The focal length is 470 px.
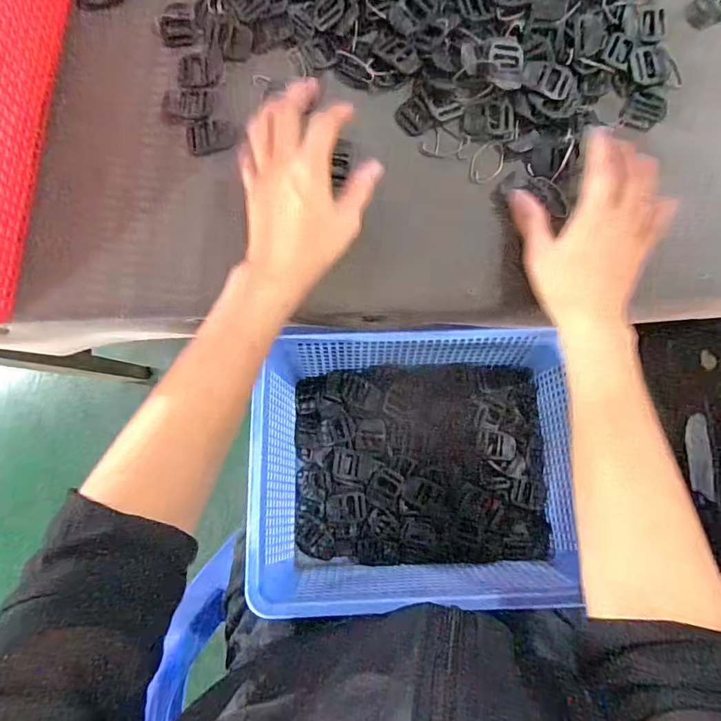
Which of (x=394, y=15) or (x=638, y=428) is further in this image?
(x=394, y=15)

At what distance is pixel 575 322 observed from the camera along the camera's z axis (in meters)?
0.330

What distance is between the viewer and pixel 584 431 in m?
0.326

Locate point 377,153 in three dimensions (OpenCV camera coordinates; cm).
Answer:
(1.4, -16.8, 38.3)

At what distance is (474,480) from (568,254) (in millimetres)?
234

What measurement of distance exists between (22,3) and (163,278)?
216 mm

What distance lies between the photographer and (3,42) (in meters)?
0.330

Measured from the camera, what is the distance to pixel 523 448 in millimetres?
466

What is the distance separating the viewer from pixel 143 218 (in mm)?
384

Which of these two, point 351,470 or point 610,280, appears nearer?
point 610,280

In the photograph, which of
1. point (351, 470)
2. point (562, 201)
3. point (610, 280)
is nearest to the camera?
point (610, 280)

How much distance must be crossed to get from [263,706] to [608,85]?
1.608 feet

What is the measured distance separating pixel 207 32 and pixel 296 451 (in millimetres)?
390

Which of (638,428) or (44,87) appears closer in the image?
(638,428)

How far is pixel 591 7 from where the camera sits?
37.6 centimetres

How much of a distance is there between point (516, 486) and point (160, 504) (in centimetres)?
32.6

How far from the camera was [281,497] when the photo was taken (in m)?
0.478

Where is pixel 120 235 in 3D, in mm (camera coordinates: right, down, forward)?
(-192, -100, 379)

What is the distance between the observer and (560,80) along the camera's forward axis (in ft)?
1.241

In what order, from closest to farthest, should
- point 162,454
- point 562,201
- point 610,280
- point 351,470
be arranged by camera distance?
point 162,454 < point 610,280 < point 562,201 < point 351,470

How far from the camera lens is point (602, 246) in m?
0.328

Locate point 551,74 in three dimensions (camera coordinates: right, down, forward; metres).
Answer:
(0.153, -0.228, 0.377)

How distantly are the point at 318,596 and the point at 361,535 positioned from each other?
0.295 feet
